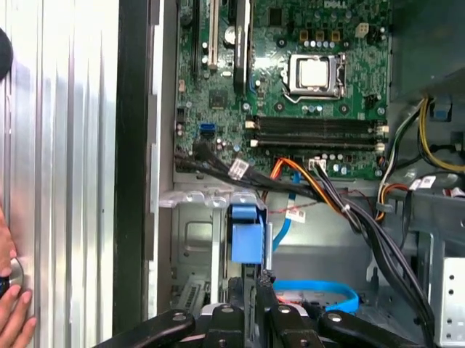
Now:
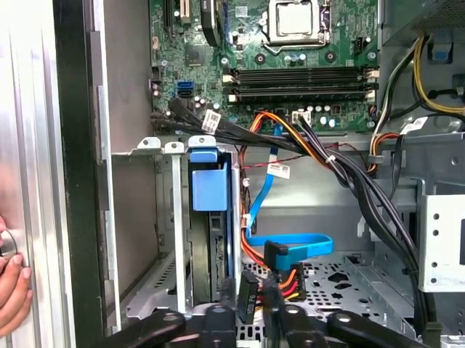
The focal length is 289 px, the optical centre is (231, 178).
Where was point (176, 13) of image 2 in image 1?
[204, 60]
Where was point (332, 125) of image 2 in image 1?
[344, 173]
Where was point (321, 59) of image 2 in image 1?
[335, 111]
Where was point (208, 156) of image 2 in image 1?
[249, 213]
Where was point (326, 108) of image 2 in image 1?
[339, 157]
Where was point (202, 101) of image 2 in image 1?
[224, 143]
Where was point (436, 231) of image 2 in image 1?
[451, 290]
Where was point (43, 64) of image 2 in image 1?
[68, 96]
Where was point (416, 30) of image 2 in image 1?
[422, 92]
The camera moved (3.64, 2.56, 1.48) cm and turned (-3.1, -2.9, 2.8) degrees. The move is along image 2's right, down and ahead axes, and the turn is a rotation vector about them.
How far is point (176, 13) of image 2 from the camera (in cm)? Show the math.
Match in image 1: (204, 60)
Lens distortion: small
With the camera's turn undone = (204, 60) rotated by (3.1, 2.9, -2.8) degrees = (212, 43)
Shift in x = 212 - 176 = 36 px
Pixels from centre = 212 - 231 = -19 px
Depth = (focal length * move right - pixels from centre * move ahead) / shift = (289 * 3.64 - (-19) * 1.48) / 36 = (1051.96 - (-28.12)) / 36 = 1080.08 / 36 = 30.0 cm
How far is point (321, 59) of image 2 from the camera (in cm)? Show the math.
Match in image 1: (335, 111)
Lens distortion: small
With the camera's turn undone = (335, 111) rotated by (3.1, 2.9, -2.8) degrees = (350, 87)
Shift in x = 350 - 321 = 29 px
Pixels from centre = 350 - 231 = 119 px
Depth = (focal length * move right - pixels from centre * move ahead) / shift = (289 * 3.64 - 119 * 1.48) / 29 = (1051.96 - 176.12) / 29 = 875.84 / 29 = 30.2 cm
